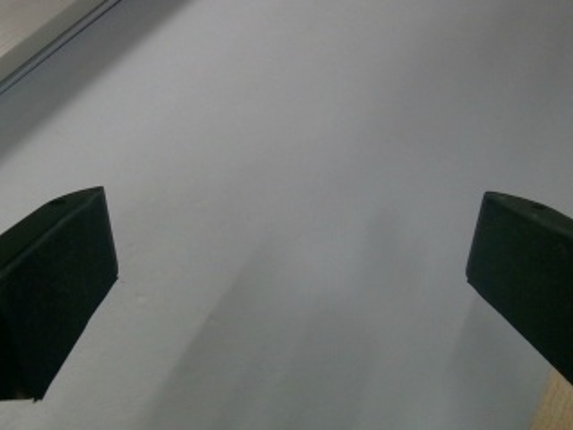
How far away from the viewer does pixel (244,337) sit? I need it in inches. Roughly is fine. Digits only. 5
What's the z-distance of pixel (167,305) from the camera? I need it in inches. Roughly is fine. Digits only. 5
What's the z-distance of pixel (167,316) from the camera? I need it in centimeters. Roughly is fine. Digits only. 13
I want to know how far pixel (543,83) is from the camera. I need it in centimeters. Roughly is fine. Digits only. 18
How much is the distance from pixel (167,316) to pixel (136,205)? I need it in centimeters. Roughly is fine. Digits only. 5
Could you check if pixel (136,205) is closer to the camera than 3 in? No.
